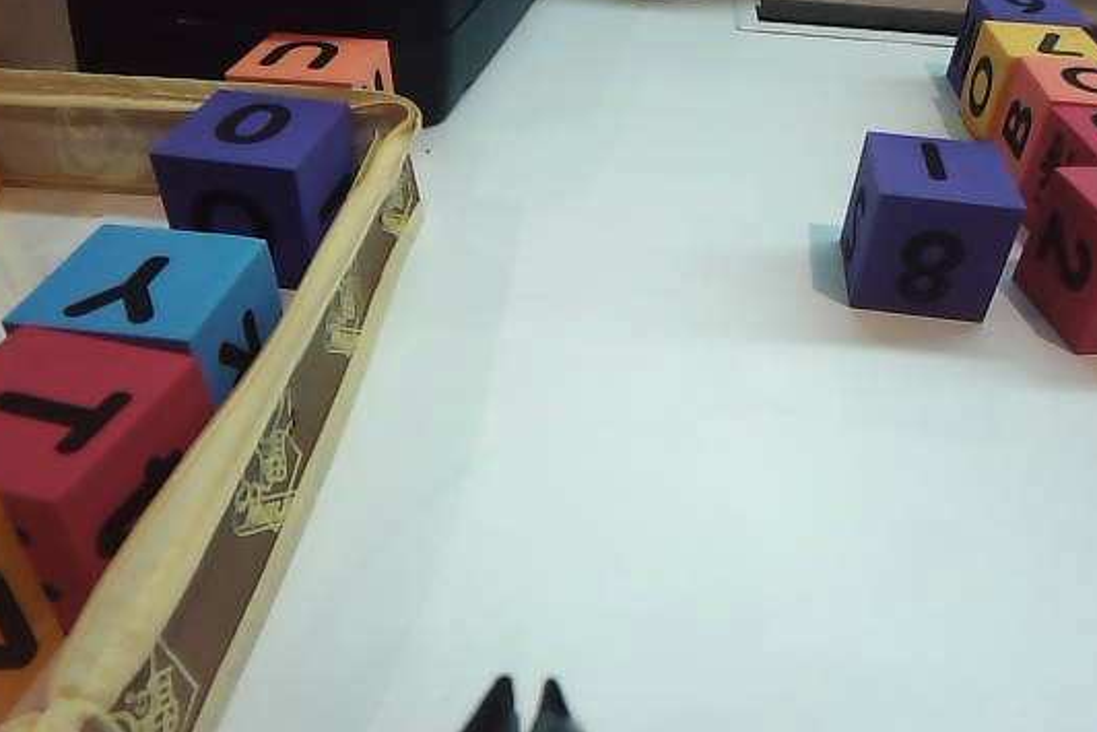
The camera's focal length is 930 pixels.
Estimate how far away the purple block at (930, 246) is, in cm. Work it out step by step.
Physical size: about 6.8 cm
Endpoints: (923, 315), (941, 139)
Size in the image = sqrt((941 - 923)^2 + (315 - 139)^2) = 177 px
Distance = focal length * physical size / size in the image = 930 * 6.8 / 177 = 35.7 cm
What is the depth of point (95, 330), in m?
0.24
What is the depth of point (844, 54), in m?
0.56
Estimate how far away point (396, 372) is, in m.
0.31
